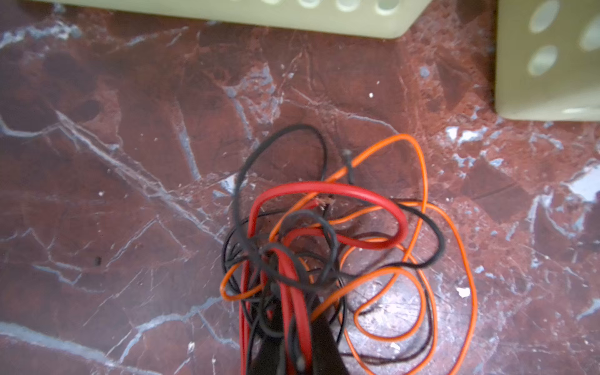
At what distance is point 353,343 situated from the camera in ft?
0.34

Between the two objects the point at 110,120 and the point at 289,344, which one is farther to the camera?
the point at 110,120

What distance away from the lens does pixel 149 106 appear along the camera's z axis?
0.10 meters

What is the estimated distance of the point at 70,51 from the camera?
0.10 metres

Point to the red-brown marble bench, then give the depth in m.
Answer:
(130,162), 0.103 m

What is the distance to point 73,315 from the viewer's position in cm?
10.6

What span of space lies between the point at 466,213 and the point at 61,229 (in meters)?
0.20

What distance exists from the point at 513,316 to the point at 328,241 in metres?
0.10

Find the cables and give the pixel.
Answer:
(324,243)

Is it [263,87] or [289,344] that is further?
[263,87]

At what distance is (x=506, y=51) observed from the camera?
0.09 meters

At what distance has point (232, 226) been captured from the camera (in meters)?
0.10

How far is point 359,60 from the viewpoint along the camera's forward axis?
100 millimetres

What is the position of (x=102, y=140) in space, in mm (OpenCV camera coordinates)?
(-96, -21, 103)

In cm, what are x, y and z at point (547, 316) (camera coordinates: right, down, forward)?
(12.3, 6.0, 10.4)

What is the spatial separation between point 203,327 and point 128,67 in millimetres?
125

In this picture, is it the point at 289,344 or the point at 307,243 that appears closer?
the point at 289,344

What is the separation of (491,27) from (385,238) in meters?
0.11

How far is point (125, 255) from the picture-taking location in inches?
4.12
